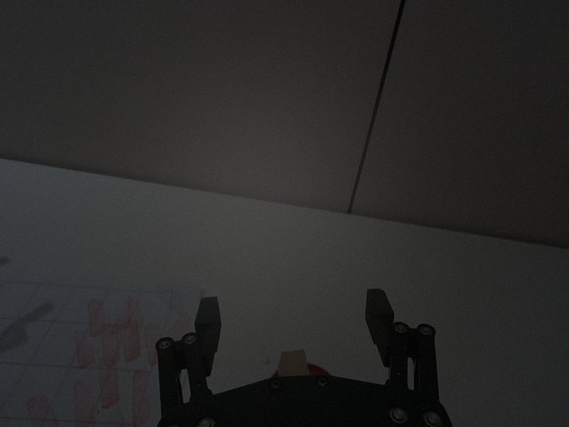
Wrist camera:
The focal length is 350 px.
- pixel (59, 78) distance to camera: 430 mm
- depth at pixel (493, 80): 375 mm
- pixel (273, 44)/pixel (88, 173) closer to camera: Pixel (273, 44)
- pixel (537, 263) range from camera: 420 mm
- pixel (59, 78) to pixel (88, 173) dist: 120 mm
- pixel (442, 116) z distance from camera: 402 mm
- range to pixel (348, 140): 432 mm
